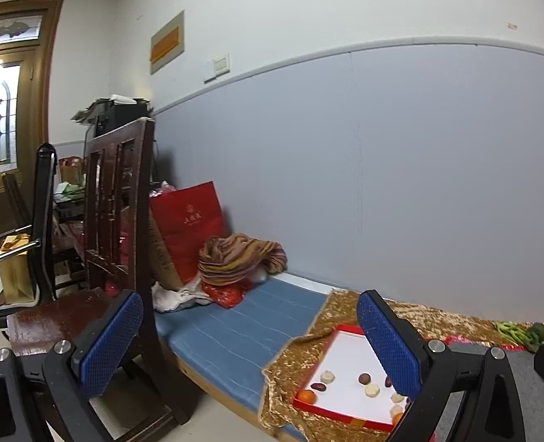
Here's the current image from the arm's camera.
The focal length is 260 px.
the spot at pixel x=307, y=407 depth (from camera):
0.389 m.
measured depth of the spot at pixel x=198, y=50:
1.018 m.
depth to the spot at pixel x=91, y=212:
0.645 m.
range offset the spot at pixel x=358, y=219 behind the spot at pixel x=365, y=415:
0.404 m.
estimated 3D distance, the spot at pixel x=91, y=212 to the spot at pixel x=416, y=271:
1.003 m.
camera depth of the spot at pixel x=89, y=200:
0.653 m.
depth of the spot at pixel x=416, y=271:
0.673 m.
